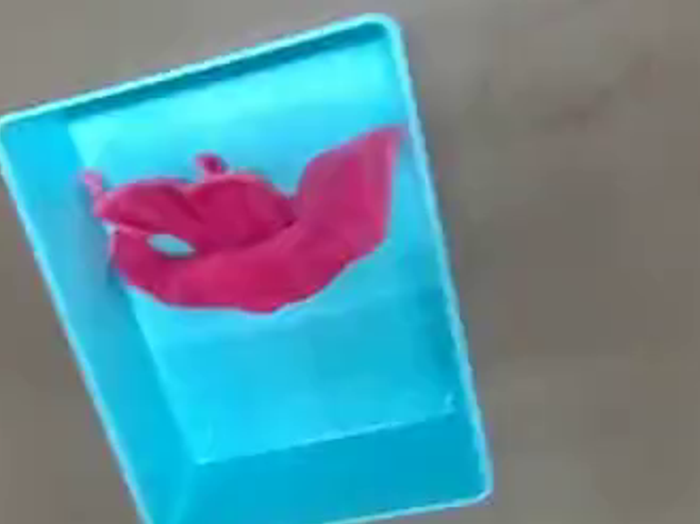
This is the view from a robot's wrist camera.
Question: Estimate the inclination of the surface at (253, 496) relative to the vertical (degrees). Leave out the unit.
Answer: 3

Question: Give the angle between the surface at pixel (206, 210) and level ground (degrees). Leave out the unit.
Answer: 14

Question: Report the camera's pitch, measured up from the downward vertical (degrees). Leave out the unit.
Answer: 19

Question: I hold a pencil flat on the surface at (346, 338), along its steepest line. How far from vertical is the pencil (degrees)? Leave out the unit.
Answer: 89

